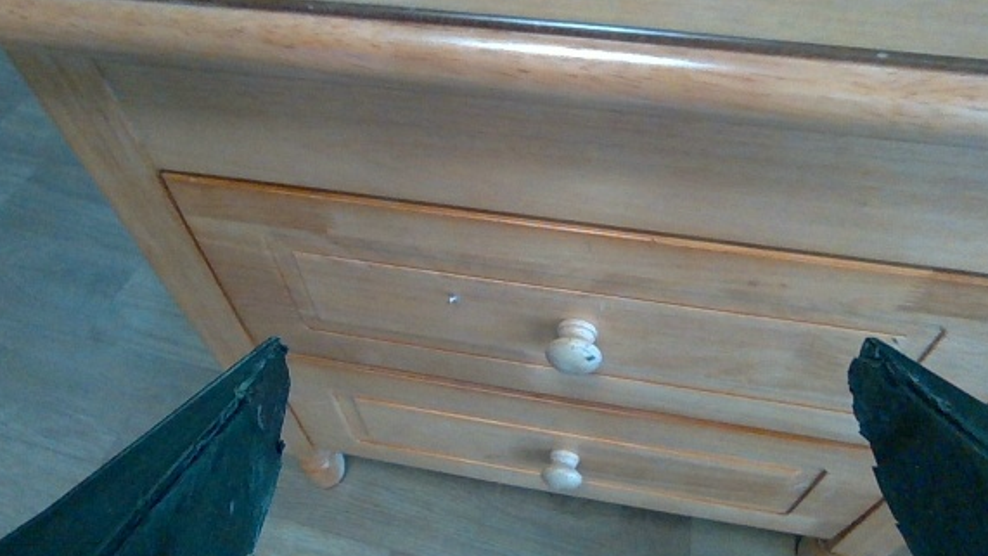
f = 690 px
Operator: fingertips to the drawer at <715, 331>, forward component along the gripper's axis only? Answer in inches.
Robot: ~6 inches
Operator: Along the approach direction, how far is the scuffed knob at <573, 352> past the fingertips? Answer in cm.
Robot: ~15 centimetres
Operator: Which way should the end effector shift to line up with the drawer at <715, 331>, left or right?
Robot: Right
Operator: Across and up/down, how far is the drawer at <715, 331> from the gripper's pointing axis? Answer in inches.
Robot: Right: 3 inches / down: 5 inches
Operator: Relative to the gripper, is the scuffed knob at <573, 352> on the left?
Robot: No
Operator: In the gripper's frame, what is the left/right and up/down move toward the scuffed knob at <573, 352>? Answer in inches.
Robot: Right: 1 inch / down: 5 inches
